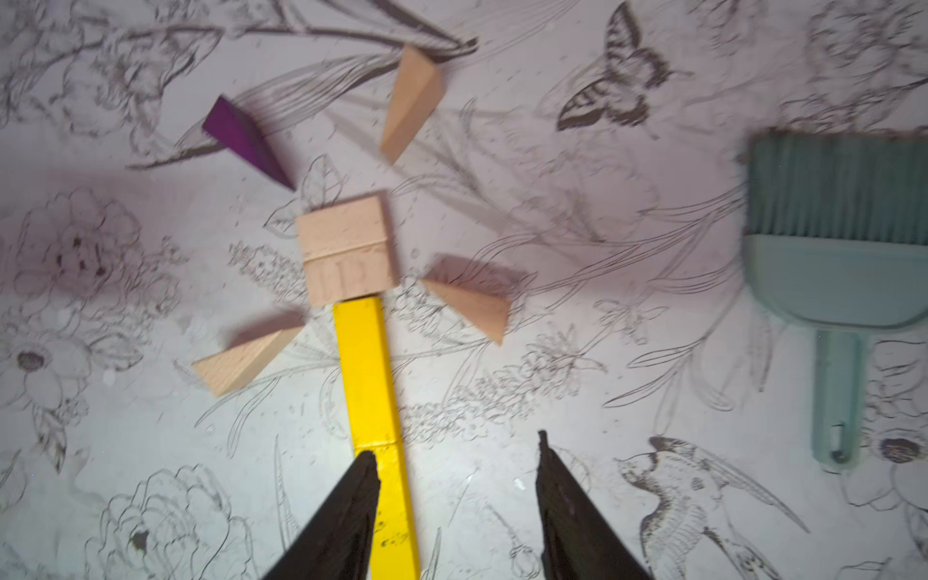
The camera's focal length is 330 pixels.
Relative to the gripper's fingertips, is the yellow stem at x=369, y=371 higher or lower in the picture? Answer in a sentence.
In the picture, the yellow stem at x=369, y=371 appears higher than the gripper's fingertips.
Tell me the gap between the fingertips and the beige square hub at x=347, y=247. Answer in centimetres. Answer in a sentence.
The beige square hub at x=347, y=247 lies roughly 16.2 centimetres from the fingertips.
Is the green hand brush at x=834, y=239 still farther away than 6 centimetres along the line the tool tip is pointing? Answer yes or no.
yes
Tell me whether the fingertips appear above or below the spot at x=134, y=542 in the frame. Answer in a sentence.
In the frame, the fingertips are above the spot at x=134, y=542.
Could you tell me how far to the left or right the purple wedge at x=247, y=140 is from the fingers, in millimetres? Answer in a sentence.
The arm's lateral step to align the jaws with the purple wedge at x=247, y=140 is 136 millimetres left.
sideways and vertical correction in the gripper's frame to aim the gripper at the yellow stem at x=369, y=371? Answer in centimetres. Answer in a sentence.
To center the yellow stem at x=369, y=371 on the tool axis, the gripper moves 5.9 centimetres left and 5.7 centimetres down.
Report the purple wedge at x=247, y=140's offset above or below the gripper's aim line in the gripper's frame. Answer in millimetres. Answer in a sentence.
For the arm to point straight at the purple wedge at x=247, y=140, its up/down shift in the gripper's frame is 71 millimetres up.
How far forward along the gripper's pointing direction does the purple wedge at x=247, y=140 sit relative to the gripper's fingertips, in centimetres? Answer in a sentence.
For the fingertips to be even with the purple wedge at x=247, y=140, the arm must advance 16.2 centimetres.
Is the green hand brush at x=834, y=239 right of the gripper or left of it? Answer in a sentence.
For alignment with the green hand brush at x=834, y=239, the direction of travel is right.
